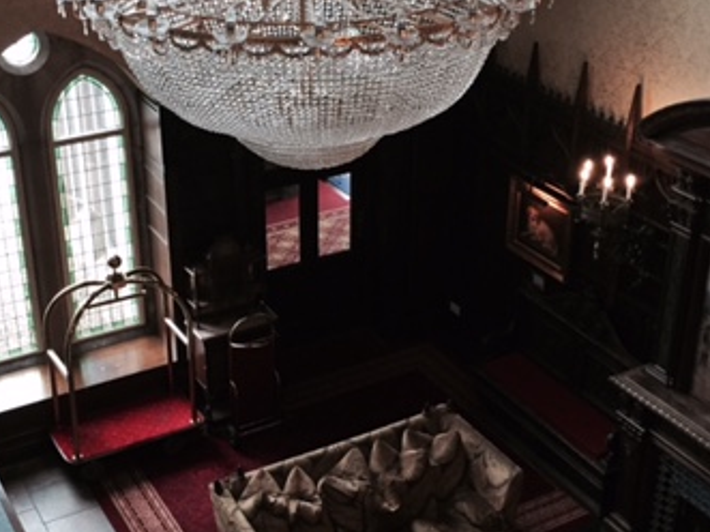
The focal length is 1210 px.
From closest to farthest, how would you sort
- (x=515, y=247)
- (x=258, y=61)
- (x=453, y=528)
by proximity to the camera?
(x=258, y=61), (x=453, y=528), (x=515, y=247)

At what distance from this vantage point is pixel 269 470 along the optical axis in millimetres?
8706

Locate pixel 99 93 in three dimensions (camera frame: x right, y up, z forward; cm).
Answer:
(-212, 143, 999)

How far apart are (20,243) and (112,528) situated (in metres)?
2.49

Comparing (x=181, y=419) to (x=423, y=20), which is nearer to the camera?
(x=423, y=20)

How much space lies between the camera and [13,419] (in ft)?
33.1

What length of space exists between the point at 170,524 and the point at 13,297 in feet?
7.84

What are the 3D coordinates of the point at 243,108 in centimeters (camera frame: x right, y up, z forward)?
(-43, 60, 462)

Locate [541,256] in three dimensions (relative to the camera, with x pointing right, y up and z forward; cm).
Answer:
(158, 8, 1023)

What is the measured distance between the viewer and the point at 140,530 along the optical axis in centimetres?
943

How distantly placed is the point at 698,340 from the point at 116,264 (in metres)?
4.40

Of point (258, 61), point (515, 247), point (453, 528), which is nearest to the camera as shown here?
point (258, 61)

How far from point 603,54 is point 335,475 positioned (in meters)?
3.79

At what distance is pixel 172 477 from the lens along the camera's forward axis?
1004cm

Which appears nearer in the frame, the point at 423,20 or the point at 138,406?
the point at 423,20

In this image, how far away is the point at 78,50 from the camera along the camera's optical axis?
9703mm

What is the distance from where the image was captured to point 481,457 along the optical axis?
9002mm

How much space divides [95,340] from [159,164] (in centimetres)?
184

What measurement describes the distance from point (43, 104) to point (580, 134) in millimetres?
4306

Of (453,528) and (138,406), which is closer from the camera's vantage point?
(453,528)

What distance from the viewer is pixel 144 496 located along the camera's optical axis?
9.81m

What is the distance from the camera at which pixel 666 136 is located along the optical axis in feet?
26.3

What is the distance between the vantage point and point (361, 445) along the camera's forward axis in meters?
9.01
